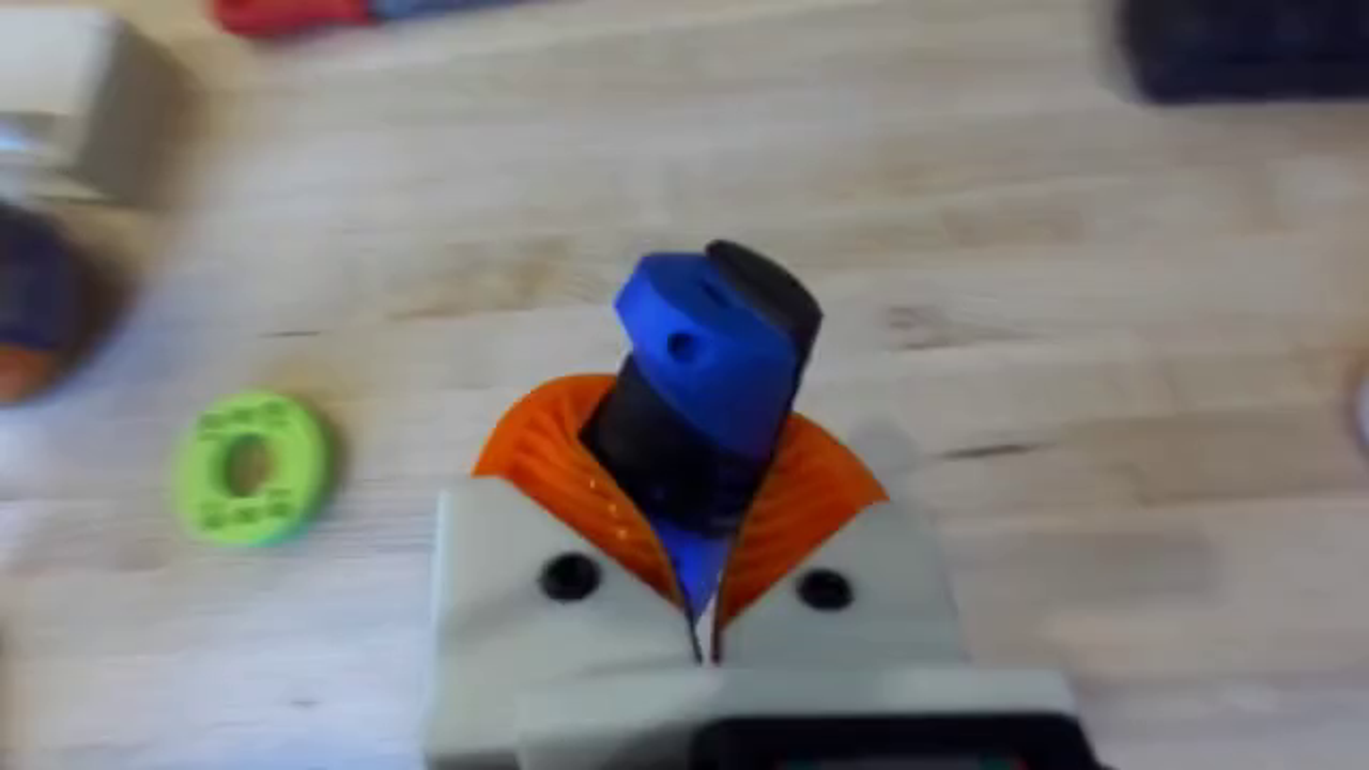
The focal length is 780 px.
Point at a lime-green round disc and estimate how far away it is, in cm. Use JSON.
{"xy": [229, 520], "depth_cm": 43.0}
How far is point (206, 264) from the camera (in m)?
0.497
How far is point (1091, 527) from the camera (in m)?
0.397
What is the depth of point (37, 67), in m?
0.485
